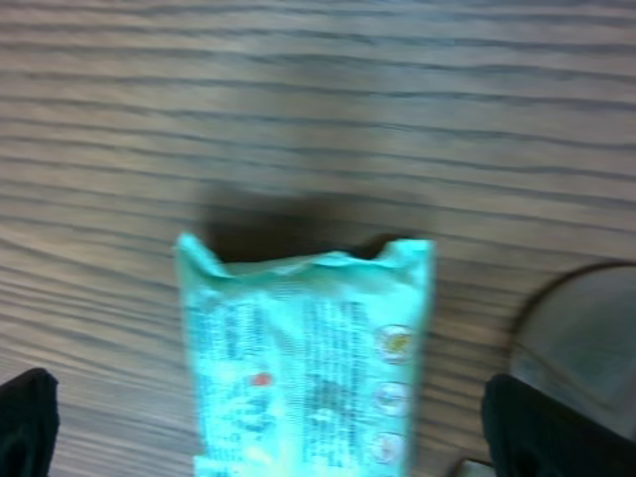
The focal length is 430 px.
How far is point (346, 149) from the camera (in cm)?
14.3
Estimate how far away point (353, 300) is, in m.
0.13
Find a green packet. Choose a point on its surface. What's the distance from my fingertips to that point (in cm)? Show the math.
Where the fingertips would meet: pixel (280, 394), depth ≈ 9.5 cm
Green packet: pixel (306, 323), depth ≈ 13.3 cm
Ahead = object depth − fingertip depth = 13.3 − 9.5 = 3.8 cm
Right of the fingertips ≈ 0.8 cm
Down from the fingertips ≈ -0.8 cm
Total distance = √(ahead² + right² + down²) = √(3.8² + 0.8² + (-0.8)²) = 4.0 cm
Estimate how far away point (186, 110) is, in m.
0.14
